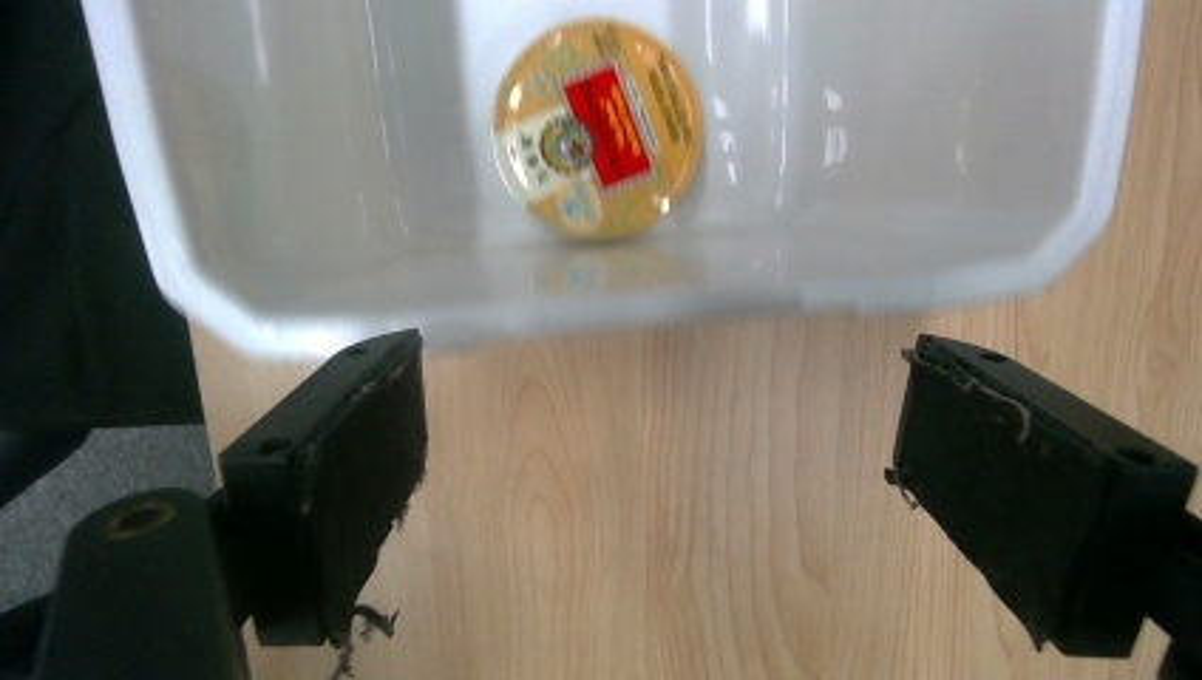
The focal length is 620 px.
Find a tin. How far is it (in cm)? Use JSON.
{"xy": [599, 128], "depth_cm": 21.0}
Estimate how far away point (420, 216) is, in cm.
23.0
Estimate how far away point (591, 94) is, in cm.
20.6
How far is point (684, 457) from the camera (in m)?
0.264
